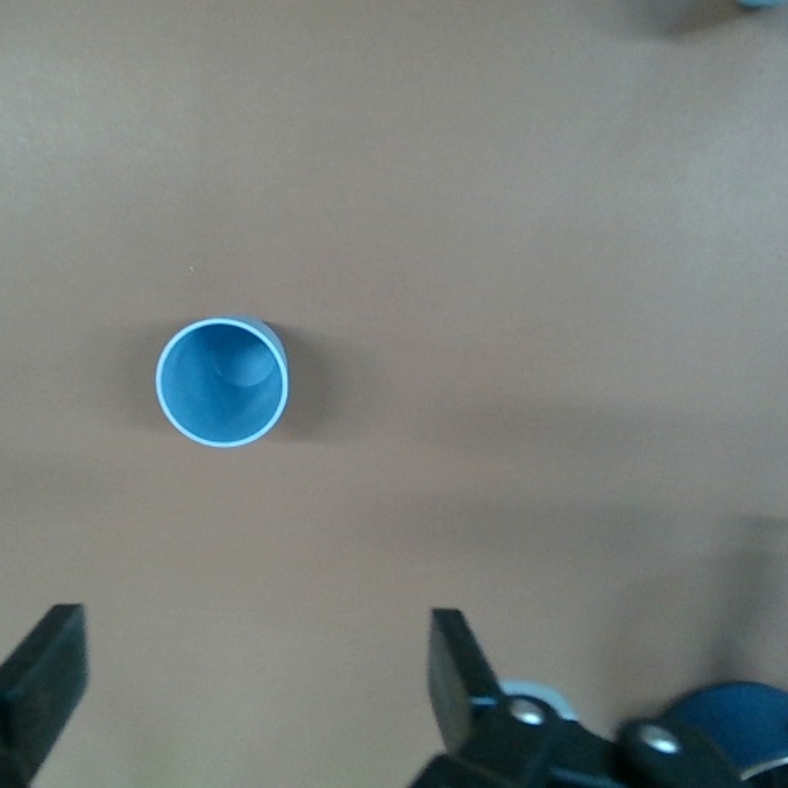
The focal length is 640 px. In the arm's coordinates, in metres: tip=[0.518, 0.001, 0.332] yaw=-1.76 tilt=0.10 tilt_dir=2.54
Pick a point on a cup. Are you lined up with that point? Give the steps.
Cup: at (222, 378)
Going straight down, the gripper lands at: (302, 387)
Gap right in the picture: about -0.060 m
Gap up in the picture: about 0.007 m
Picture right, in the arm's axes = (cos(yaw), sin(yaw)) = (cos(-1.76), sin(-1.76)) = (-0.188, -0.982)
Picture up, in the arm's axes = (-sin(yaw), cos(yaw)) = (0.982, -0.188)
Move = gap right * picture right + gap up * picture up = -0.060 * (-0.188, -0.982) + 0.007 * (0.982, -0.188) = (0.018, 0.058) m
New position = tip + move = (0.518, 0.001) + (0.018, 0.058) = (0.536, 0.059) m
Distance to move = sqrt(0.018^2 + 0.058^2) = 0.061 m
Lined up (within 0.02 m)? 0.061 >= 0.02, so no
